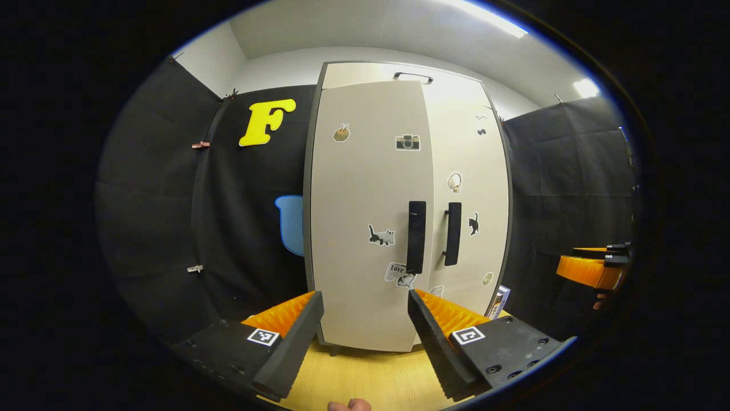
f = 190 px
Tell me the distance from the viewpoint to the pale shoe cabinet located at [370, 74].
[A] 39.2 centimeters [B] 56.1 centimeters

A

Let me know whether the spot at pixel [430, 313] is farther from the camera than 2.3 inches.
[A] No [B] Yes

B

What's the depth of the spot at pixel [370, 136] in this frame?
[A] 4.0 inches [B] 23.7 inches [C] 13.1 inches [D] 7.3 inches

C

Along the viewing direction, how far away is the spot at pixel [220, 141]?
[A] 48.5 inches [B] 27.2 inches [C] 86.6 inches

B

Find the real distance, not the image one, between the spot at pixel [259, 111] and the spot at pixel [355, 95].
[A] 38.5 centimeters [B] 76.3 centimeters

B

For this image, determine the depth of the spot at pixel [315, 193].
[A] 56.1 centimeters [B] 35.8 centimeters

B

